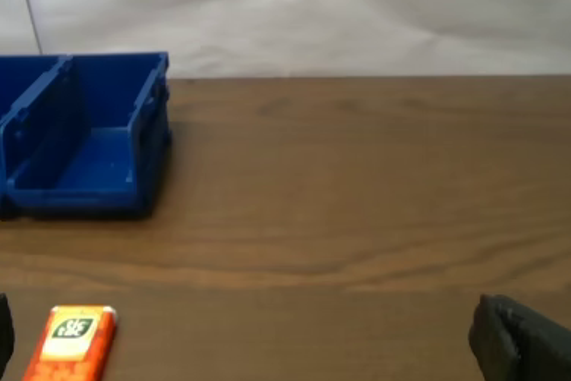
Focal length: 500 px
Q: Estimate how far the orange packet at (61, 380) sits to the left or right of the gripper tips. (Unit: m)
A: 0.097 left
Q: how far forward along the approach axis is the orange packet at (61, 380) relative to the finger tips
(Unit: m) Digits only.
A: 0.091
